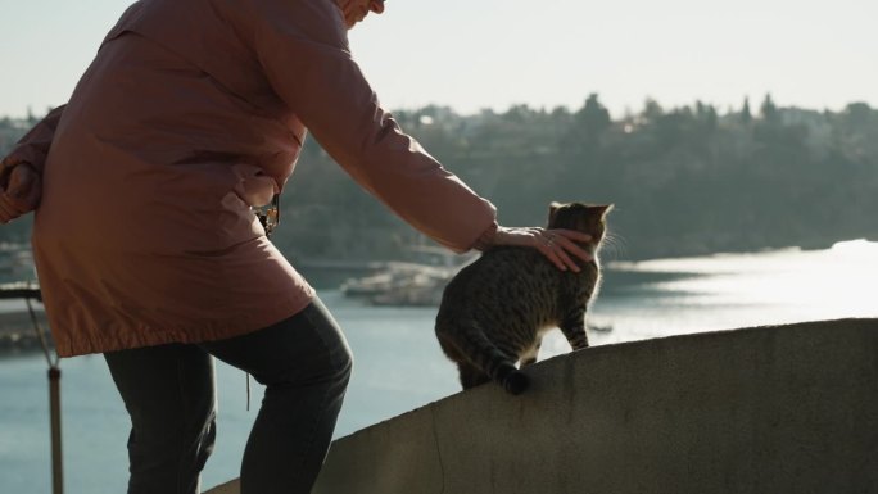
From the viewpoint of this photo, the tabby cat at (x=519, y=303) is 3.39 m away.
